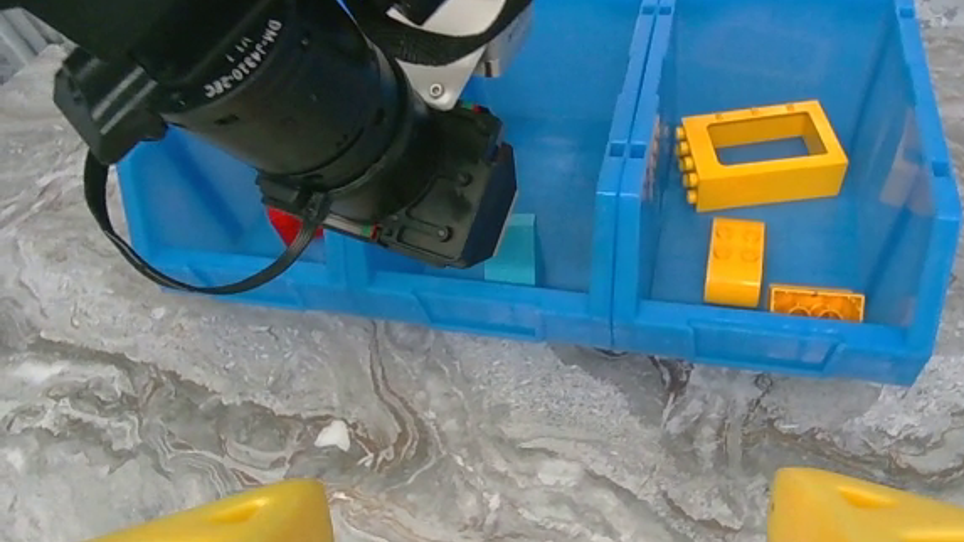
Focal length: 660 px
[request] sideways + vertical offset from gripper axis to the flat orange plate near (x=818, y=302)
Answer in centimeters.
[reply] 15.3 centimeters to the right, 10.5 centimeters down
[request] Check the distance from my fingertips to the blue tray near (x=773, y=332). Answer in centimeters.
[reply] approx 25.9 centimeters
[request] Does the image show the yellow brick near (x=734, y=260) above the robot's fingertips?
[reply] yes
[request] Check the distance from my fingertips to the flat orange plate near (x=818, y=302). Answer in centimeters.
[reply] approx 30.9 centimeters
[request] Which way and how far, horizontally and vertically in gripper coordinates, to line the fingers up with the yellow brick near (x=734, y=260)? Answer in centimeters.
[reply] 11.6 centimeters to the right, 9.8 centimeters down
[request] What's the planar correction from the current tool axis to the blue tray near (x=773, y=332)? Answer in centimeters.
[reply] 11.5 centimeters to the right, 10.1 centimeters down
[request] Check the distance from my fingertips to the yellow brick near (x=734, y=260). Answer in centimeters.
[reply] approx 32.4 centimeters
